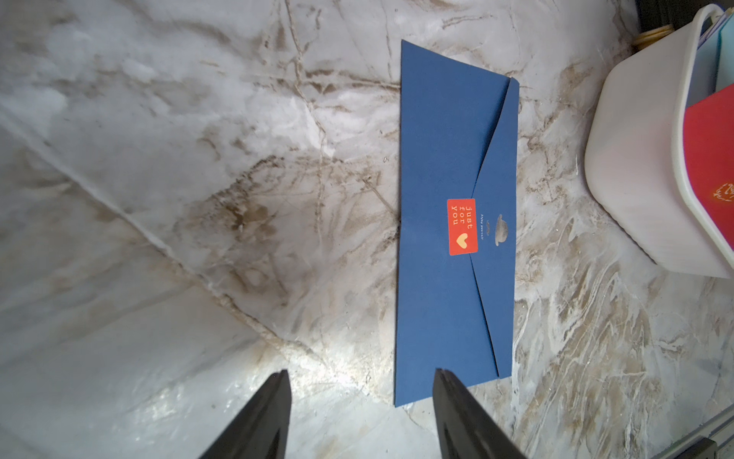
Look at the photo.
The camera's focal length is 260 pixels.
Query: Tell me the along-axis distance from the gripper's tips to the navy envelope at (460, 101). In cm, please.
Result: Along where the gripper points, the separation between its tips and the navy envelope is 14.3 cm.
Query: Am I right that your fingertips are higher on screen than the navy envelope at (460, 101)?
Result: No.
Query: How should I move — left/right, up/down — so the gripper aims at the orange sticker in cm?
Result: The in-plane displacement between the gripper axis and the orange sticker amounts to 7.2 cm right and 2.1 cm up.
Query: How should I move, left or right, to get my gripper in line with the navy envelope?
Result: Relative to the gripper, the navy envelope is on the right.
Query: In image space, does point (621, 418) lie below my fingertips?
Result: Yes.
